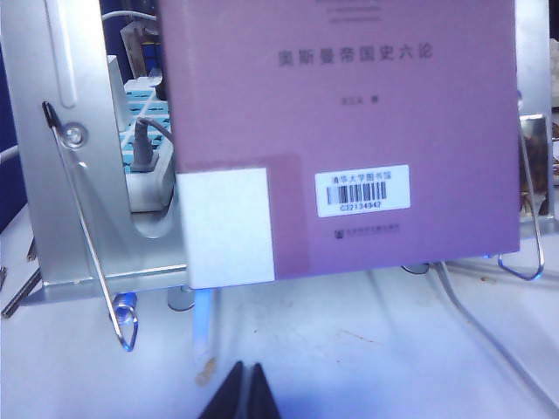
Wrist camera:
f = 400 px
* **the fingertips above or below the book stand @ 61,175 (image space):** below
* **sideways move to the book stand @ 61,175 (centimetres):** left 9.5
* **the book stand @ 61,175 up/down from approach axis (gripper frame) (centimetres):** up 0.5
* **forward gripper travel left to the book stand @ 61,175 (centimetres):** 10.2
